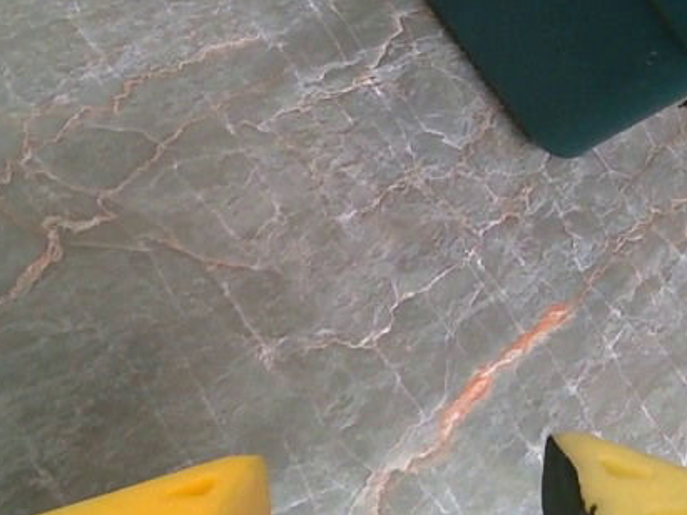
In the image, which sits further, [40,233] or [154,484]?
[40,233]

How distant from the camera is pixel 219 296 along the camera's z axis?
0.509 ft

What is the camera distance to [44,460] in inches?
5.46

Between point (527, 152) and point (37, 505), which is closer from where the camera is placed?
point (37, 505)

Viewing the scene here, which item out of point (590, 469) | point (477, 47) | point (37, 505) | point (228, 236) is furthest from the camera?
point (477, 47)

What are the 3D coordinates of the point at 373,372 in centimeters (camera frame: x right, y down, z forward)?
(0.8, 2.8, 16.5)

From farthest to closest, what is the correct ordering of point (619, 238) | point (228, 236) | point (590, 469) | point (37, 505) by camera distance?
point (619, 238) > point (228, 236) > point (37, 505) > point (590, 469)

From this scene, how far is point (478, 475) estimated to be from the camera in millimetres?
171

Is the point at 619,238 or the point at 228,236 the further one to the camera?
the point at 619,238

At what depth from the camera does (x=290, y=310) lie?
0.160 m

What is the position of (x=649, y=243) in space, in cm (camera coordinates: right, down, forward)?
(9.8, -0.4, 20.3)

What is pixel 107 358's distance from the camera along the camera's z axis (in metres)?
0.145

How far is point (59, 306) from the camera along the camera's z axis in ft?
0.472

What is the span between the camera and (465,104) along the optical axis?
187 mm

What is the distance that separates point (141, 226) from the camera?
0.152 metres

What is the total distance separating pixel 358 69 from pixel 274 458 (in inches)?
4.00

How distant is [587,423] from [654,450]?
26mm

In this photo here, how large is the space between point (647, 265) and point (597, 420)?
2.07 inches

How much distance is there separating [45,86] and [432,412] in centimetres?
12.0

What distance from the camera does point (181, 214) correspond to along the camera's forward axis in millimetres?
155

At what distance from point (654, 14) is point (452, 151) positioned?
6.7cm

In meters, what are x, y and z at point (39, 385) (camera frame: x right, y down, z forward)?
(-0.062, 0.026, 0.140)

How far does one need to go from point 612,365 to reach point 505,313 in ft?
0.130
